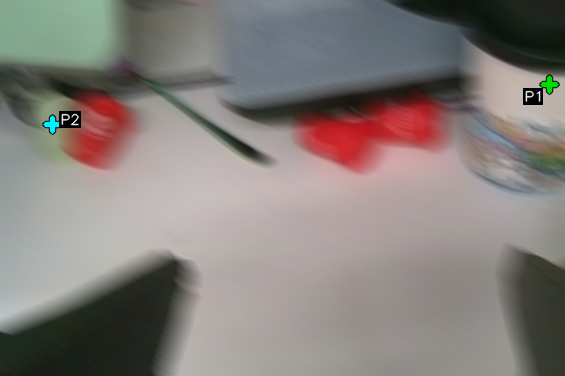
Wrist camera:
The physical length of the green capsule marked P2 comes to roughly 4.9 cm.
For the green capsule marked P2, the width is 2.8 cm.
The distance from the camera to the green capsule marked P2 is 39.6 cm.
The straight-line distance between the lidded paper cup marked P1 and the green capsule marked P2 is 32.7 cm.
